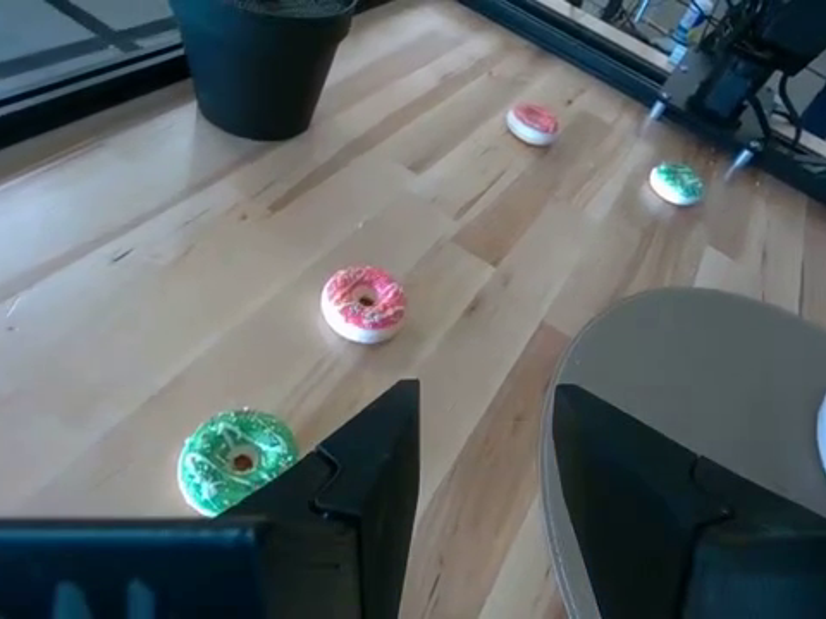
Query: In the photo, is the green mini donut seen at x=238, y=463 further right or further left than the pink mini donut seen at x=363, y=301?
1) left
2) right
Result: 1
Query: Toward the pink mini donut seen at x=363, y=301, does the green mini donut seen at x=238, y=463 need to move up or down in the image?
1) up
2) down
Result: 1
